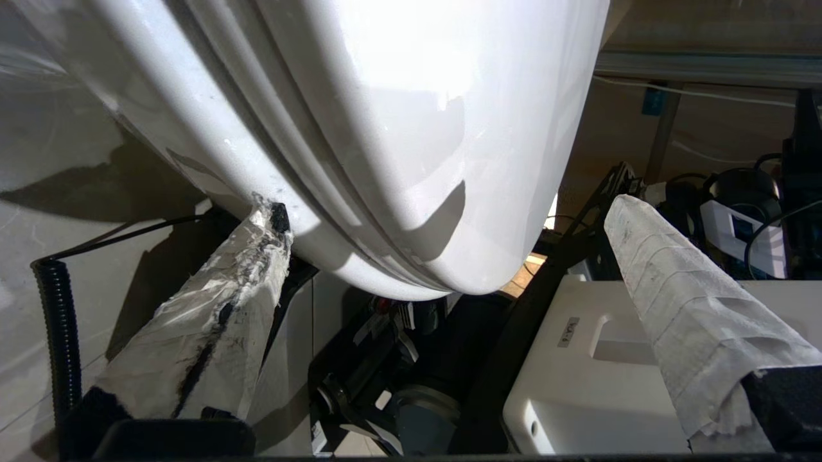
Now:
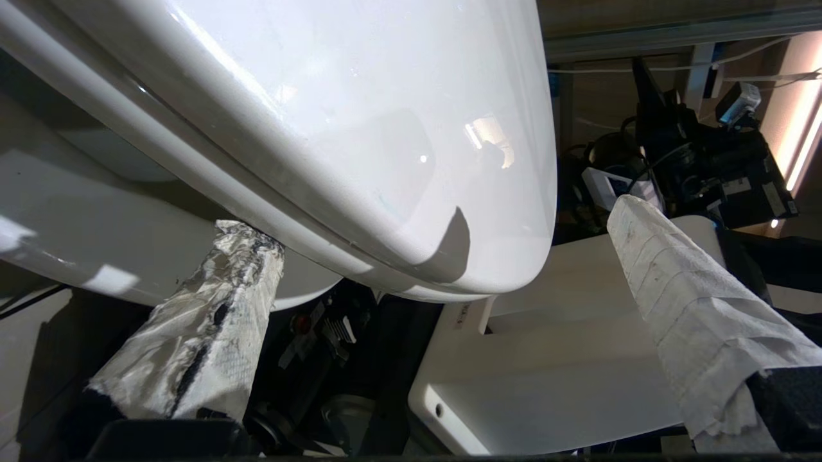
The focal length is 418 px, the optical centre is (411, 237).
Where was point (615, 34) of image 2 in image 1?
[743, 59]
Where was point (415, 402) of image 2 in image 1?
[510, 414]
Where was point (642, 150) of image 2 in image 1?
[776, 192]
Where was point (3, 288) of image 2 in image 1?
[119, 213]
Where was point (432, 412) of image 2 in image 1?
[528, 429]
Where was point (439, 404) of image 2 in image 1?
[535, 422]
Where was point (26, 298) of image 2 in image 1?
[135, 227]
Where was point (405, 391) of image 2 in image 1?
[500, 401]
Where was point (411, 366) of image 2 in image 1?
[506, 375]
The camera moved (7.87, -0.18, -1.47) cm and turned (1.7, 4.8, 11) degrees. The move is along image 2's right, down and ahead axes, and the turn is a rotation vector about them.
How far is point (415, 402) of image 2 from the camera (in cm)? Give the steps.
Same point in image 1: (510, 414)
Lens distortion: small
Without the rotation = (510, 414) rotated by (-1.7, -4.8, -11) degrees = (508, 406)
Shift in x = 508 - 415 = 93 px
Pixels from centre = 508 - 411 = 97 px
Depth = (focal length · move right - pixels from centre · move ahead) / shift = (418 · 7.87 - 97 · (-1.47)) / 93 = (3289.66 - (-142.59)) / 93 = 3432.25 / 93 = 36.9 cm
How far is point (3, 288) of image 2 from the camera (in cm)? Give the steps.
Same point in image 1: (119, 213)
Lens distortion: small
Without the rotation = (119, 213) rotated by (-1.7, -4.8, -11) degrees = (66, 288)
Shift in x = 66 - 3 = 63 px
Pixels from centre = 66 - 411 = -345 px
Depth = (focal length · move right - pixels from centre · move ahead) / shift = (418 · 7.87 - (-345) · (-1.47)) / 63 = (3289.66 - 507.15) / 63 = 2782.51 / 63 = 44.2 cm
